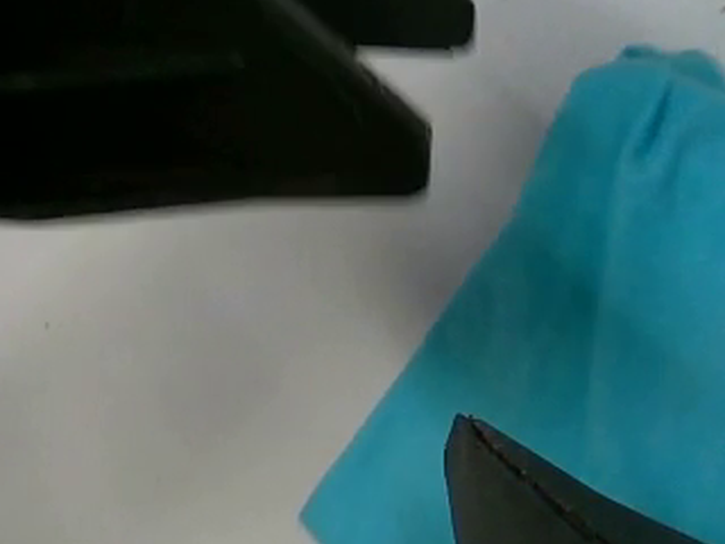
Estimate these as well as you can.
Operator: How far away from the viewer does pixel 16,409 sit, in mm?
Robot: around 545 millimetres
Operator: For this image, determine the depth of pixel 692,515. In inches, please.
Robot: around 9.8 inches
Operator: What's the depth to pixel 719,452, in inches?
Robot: around 9.8 inches
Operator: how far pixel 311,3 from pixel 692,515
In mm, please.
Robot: around 169 millimetres
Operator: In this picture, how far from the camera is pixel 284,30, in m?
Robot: around 0.139 metres
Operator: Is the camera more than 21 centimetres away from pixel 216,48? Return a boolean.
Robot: false
